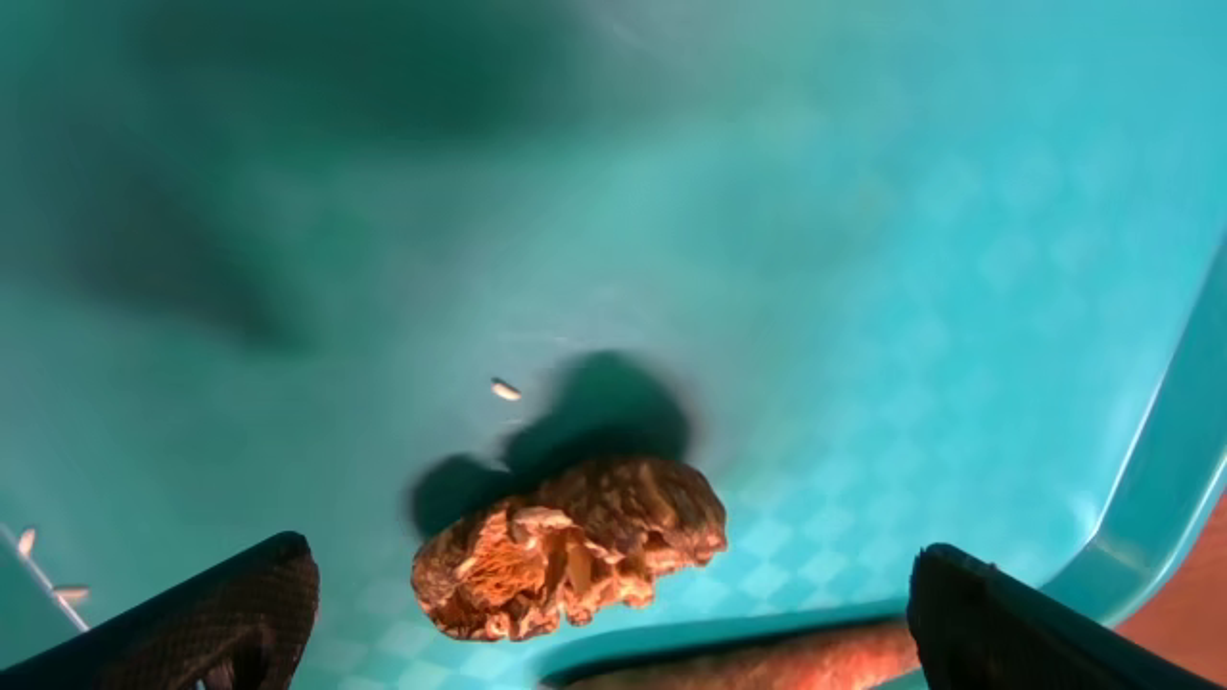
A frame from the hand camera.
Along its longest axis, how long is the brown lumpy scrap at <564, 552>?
2.6 in end to end.

